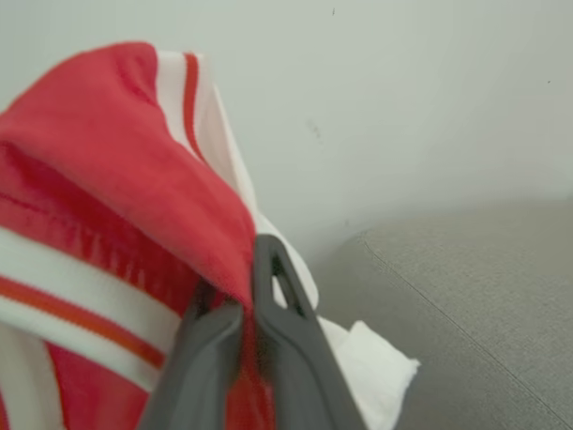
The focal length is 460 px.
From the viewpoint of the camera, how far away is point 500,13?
0.780 m

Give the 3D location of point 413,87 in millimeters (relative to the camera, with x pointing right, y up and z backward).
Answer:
(202, 206, -765)

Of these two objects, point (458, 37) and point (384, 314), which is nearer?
point (384, 314)

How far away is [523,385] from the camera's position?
0.482 metres

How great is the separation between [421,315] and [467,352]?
0.065 metres

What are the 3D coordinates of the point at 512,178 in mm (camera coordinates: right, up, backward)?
(498, 81, -1072)

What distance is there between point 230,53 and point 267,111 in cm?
10.2

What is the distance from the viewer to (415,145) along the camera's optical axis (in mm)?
842

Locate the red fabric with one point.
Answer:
(86,193)

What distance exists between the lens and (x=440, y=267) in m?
0.610

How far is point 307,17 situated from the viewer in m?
0.600

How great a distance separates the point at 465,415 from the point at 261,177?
0.393 metres

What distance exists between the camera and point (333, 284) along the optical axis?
2.212ft

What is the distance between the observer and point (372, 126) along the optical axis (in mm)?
763

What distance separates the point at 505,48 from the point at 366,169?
321 millimetres

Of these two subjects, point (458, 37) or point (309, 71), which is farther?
point (458, 37)

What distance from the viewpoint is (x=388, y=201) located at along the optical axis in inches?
34.90
